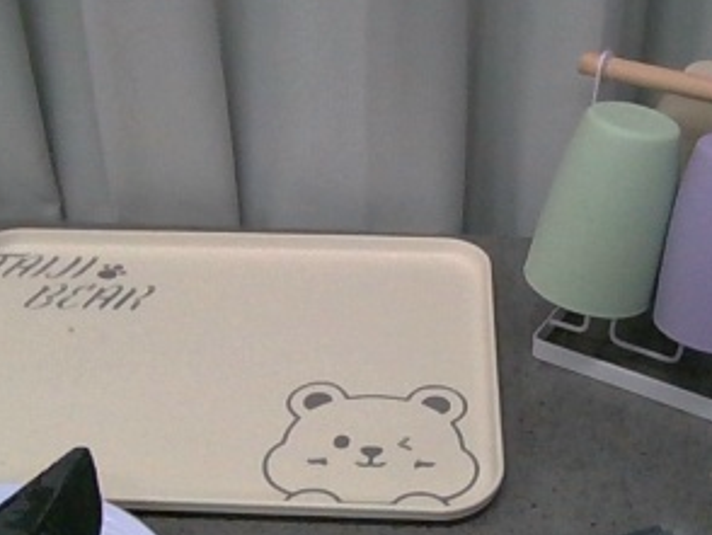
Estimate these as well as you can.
**Question:** the depth at point (306, 461)? Round it.
**Answer:** It's about 0.52 m away.

**Question:** So how far is point (257, 395) from point (306, 461)? Round it.
**Answer:** Straight line: 0.06 m.

**Question:** Which is farther away in this picture, point (306, 490) or point (420, 231)?
**Answer:** My answer is point (420, 231).

**Question:** How far into the scene is point (257, 395), counting from the camera? Round it.
**Answer:** Somewhere near 0.57 m.

**Question:** For this image, determine the depth of point (558, 110). Round it.
**Answer:** Close to 0.69 m.

**Question:** Please report the distance between the lens and point (517, 289). Round it.
**Answer:** Somewhere near 0.67 m.

**Question:** How far is it from point (151, 265) over to point (306, 490)? Round it.
**Answer:** About 0.26 m.

**Question:** Looking at this photo, what's the depth of point (151, 265)? Round it.
**Answer:** Looks like 0.70 m.

